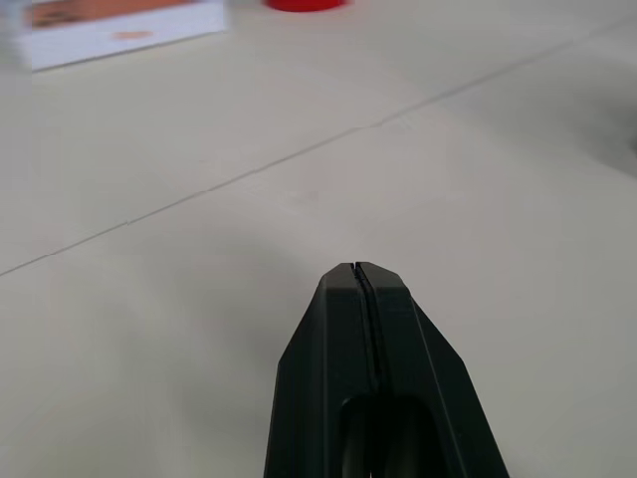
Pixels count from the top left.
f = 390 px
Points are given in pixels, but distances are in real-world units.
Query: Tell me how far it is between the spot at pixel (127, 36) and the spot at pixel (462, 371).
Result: 43.6 cm
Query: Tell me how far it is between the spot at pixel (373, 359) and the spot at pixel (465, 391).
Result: 1.5 cm
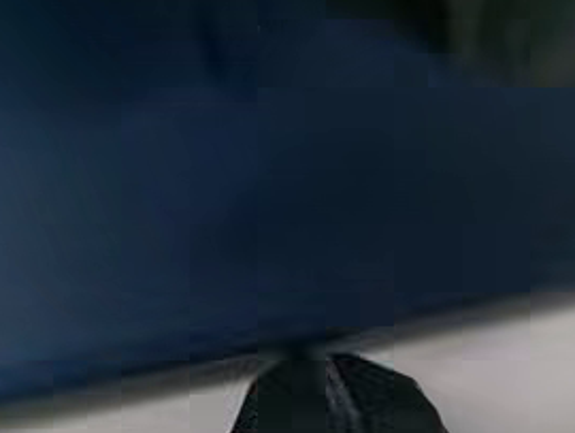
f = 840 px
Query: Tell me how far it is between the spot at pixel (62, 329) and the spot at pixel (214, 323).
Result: 1.7 cm
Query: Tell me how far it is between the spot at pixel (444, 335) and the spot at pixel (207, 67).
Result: 4.3 cm
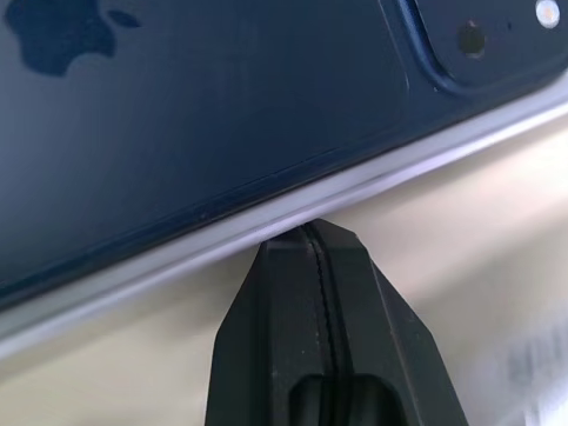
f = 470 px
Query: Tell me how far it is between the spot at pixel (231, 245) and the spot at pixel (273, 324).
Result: 2.0 cm
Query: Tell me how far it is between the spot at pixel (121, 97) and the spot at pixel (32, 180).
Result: 1.9 cm
